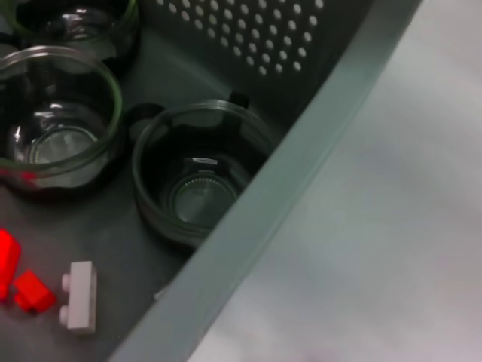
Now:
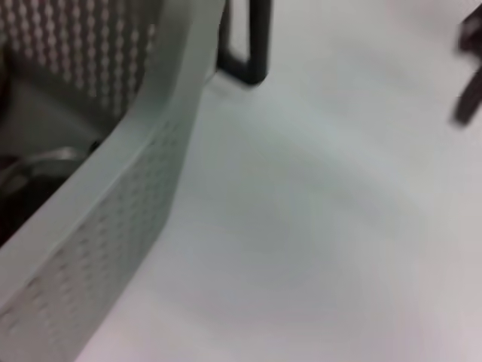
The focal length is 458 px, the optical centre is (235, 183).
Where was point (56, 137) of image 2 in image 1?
[185, 88]
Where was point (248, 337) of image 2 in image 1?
[386, 304]
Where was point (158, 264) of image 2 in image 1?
[290, 222]
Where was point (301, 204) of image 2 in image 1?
[441, 167]
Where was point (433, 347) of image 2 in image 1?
out of view
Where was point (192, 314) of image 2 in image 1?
[326, 275]
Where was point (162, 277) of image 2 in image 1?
[294, 236]
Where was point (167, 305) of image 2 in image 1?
[301, 265]
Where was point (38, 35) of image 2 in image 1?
out of view
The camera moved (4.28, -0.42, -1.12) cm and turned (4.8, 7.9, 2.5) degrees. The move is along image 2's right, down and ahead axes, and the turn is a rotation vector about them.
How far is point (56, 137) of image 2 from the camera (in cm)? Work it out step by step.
Match in image 1: (185, 88)
Lens distortion: small
Corrected for the turn = (185, 88) rotated by (-4.8, -7.9, -2.5) degrees = (117, 129)
Parallax in x = 117 - 56 = 61 px
Pixels from centre = 117 - 235 = -118 px
Depth = (focal length * move right - pixels from centre * move ahead) / parallax = (458 * 4.28 - (-118) * (-1.12)) / 61 = (1960.24 - 132.16) / 61 = 1828.08 / 61 = 30.0 cm
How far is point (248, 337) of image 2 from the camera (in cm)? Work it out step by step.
Match in image 1: (386, 304)
Lens distortion: small
Corrected for the turn = (386, 304) rotated by (-4.8, -7.9, -2.5) degrees = (327, 336)
Parallax in x = 327 - 248 = 79 px
Pixels from centre = 327 - 235 = 92 px
Depth = (focal length * move right - pixels from centre * move ahead) / parallax = (458 * 4.28 - 92 * (-1.12)) / 79 = (1960.24 - (-103.04)) / 79 = 2063.28 / 79 = 26.1 cm
